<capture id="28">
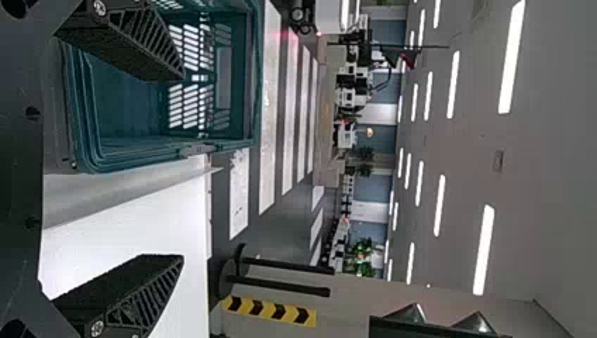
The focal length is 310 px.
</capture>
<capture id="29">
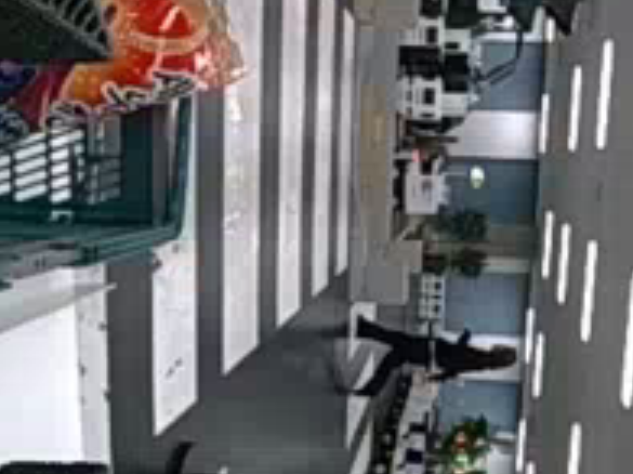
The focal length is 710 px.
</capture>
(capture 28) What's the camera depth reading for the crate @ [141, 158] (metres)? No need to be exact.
It's 0.2 m away.

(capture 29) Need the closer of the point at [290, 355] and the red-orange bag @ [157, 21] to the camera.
Should be the red-orange bag @ [157, 21].

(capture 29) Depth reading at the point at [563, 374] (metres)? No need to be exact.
Roughly 9.6 m from the viewpoint.

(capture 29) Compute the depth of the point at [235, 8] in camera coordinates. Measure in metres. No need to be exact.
It's roughly 3.2 m from the lens.

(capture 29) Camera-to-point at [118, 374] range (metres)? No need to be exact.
2.3 m from the camera.

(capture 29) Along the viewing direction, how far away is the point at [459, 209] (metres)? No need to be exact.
It's 12.8 m away.

